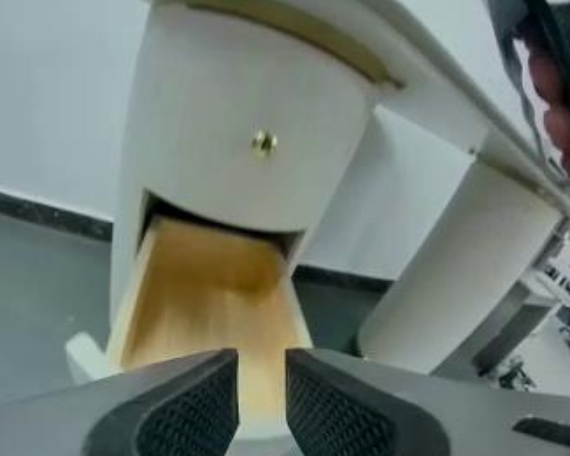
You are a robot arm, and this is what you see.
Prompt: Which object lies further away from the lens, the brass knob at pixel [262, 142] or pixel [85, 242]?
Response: Seen from the camera, of the brass knob at pixel [262, 142] and pixel [85, 242] the further one is pixel [85, 242].

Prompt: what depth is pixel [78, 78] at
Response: Measured from the camera, pixel [78, 78] is 55.2 centimeters away.

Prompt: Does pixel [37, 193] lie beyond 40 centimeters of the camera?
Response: Yes.

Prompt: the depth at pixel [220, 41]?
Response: Pixel [220, 41] lies at roughly 23.7 centimeters from the camera.

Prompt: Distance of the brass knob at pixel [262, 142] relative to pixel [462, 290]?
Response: The real-world distance between pixel [462, 290] and the brass knob at pixel [262, 142] is approximately 70.4 centimeters.

